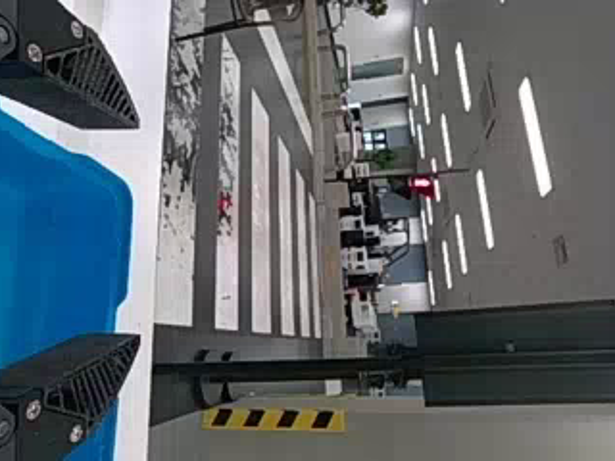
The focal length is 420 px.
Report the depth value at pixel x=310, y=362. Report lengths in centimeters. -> approximately 153.1 cm
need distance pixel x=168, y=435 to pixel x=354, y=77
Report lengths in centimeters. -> approximately 557.1 cm
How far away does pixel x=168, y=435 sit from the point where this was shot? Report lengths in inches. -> approximately 75.9 in
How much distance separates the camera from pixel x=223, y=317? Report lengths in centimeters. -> approximately 275.2 cm
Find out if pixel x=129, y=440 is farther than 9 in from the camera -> yes
